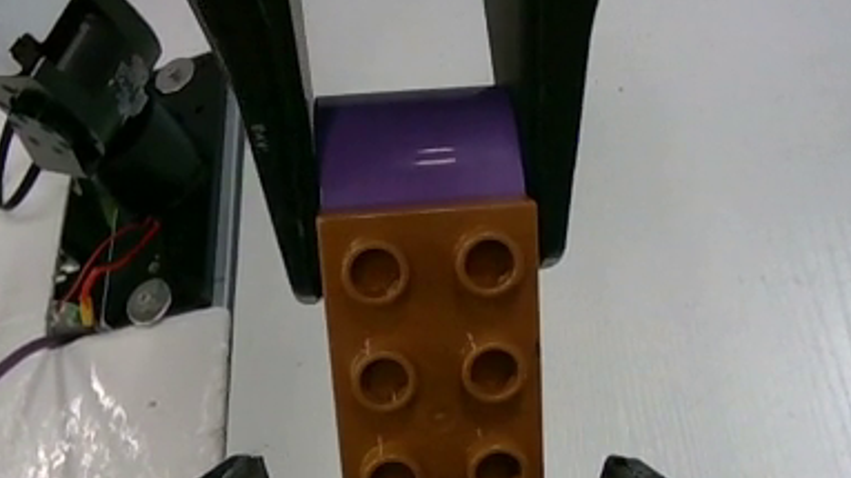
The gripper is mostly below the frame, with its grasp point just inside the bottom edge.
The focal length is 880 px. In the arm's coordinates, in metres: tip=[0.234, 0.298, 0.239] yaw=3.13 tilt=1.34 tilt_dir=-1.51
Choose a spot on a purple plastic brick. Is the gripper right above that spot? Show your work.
Purple plastic brick: pixel (396, 150)
Spot straight below the gripper: (430, 474)
Gap right in the picture ≈ 0.007 m (as if seen from straight overhead; perspective puts the point's pixel left of the landing spot)
Gap up in the picture ≈ 0.039 m
Picture right, in the arm's axes = (cos(yaw), sin(yaw)) = (cos(3.13), sin(3.13)) = (-1.000, 0.012)
Picture up, in the arm's axes = (-sin(yaw), cos(yaw)) = (-0.012, -1.000)
Move = gap right * picture right + gap up * picture up = 0.007 * (-1.000, 0.012) + 0.039 * (-0.012, -1.000) = (-0.007, -0.039) m
Target = tip + move = (0.234, 0.298) + (-0.007, -0.039) = (0.227, 0.259) m
Length of the move = sqrt((-0.007)^2 + (-0.039)^2) = 0.040 m
Lined up (within 0.02 m)? 0.040 >= 0.02, so no
